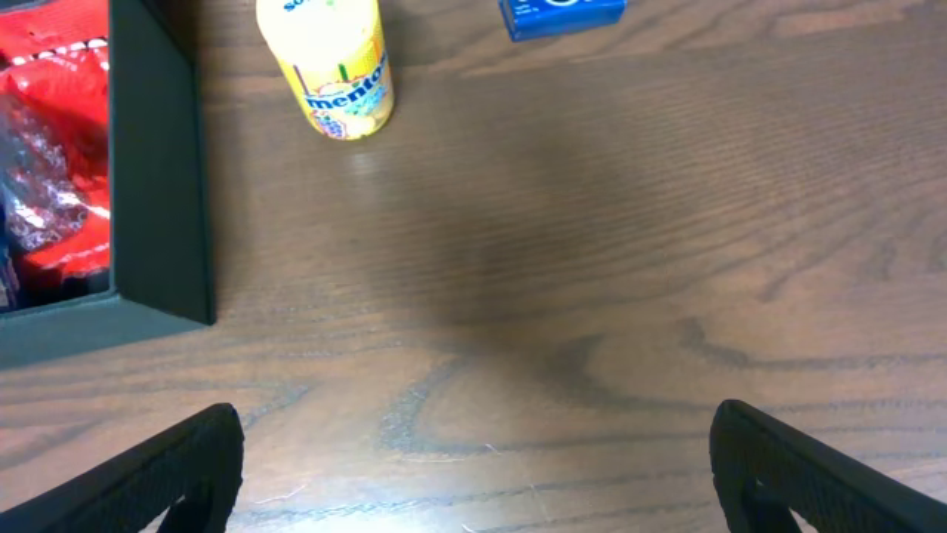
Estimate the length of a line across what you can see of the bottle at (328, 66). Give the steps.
Physical size ≈ 5.3 cm
Edges: (283, 74), (387, 56)
Size in the image = √((387 - 283)² + (74 - 56)²) = 106 px
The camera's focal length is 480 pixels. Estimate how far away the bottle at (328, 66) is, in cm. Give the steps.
Depth = focal length · physical size / size in the image = 480 · 5.3 / 106 = 24.0 cm
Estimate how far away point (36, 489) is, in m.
0.239
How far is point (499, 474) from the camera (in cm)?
24.7
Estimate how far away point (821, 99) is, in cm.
31.6
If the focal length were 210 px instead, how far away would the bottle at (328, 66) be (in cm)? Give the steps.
Depth = focal length · physical size / size in the image = 210 · 5.3 / 106 = 10.5 cm
